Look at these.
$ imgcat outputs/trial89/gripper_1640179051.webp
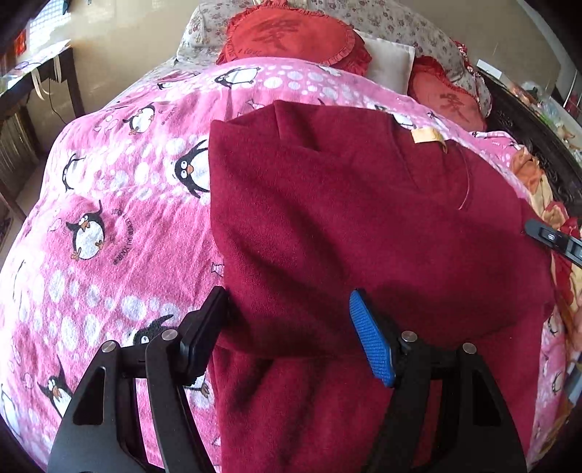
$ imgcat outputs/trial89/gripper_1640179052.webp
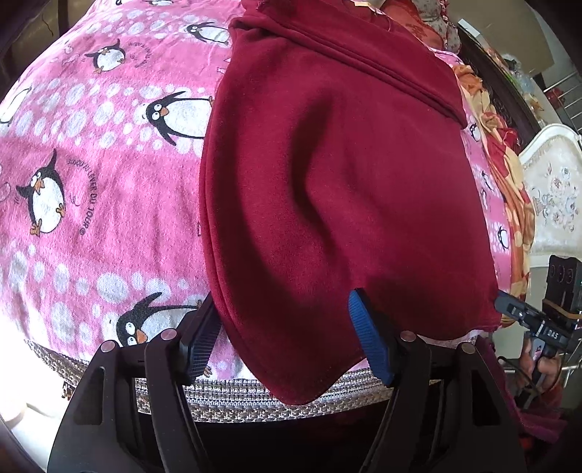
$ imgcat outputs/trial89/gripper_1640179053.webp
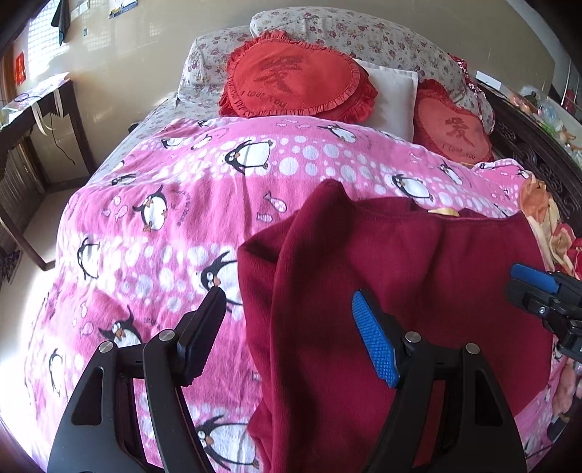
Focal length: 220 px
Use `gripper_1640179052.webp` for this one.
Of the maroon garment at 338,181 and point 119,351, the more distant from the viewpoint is the maroon garment at 338,181.
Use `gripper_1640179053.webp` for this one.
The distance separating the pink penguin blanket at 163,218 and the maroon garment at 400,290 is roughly 216 mm.
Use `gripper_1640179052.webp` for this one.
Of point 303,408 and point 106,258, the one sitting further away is point 303,408.
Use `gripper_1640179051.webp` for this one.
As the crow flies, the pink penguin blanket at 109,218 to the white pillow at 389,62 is 770 mm.
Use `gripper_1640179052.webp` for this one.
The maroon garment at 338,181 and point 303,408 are 159 mm apart.
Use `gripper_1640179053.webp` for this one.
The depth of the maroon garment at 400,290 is 154 mm.
